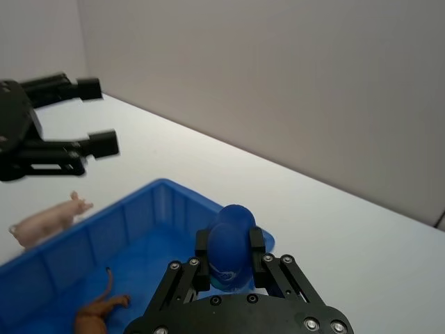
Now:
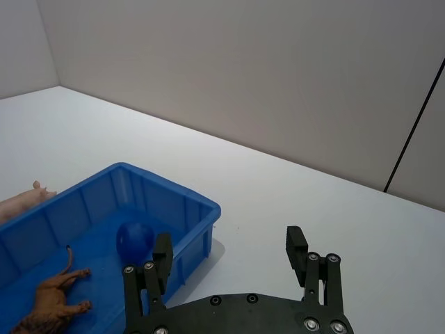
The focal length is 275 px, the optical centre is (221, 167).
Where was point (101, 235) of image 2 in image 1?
[139, 255]
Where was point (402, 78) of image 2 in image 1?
out of view
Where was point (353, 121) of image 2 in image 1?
[409, 148]
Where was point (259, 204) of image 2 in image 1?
[303, 232]
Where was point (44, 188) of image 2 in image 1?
[83, 200]
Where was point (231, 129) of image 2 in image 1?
[269, 146]
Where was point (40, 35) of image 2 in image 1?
[79, 40]
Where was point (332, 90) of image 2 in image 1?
[388, 114]
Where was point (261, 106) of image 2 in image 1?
[305, 125]
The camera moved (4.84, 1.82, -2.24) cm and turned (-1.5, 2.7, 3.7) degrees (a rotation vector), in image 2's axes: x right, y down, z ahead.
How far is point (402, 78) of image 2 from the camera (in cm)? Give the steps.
Same point in image 1: out of view, so can't triangulate
Depth ~ 39.3 cm
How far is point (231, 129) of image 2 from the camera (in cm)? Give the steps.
Same point in image 1: (269, 146)
Lens distortion: small
Without the rotation = (269, 146) rotated by (1.5, -2.7, -3.7) degrees = (254, 136)
Shift in x = 254 - 231 = 23 px
Pixels from centre = 254 - 221 = 33 px
Depth = (focal length * move right - pixels from centre * move ahead) / shift = (275 * 4.84 - 33 * (-2.24)) / 23 = (1331 - (-73.92)) / 23 = 1404.92 / 23 = 61.1 cm
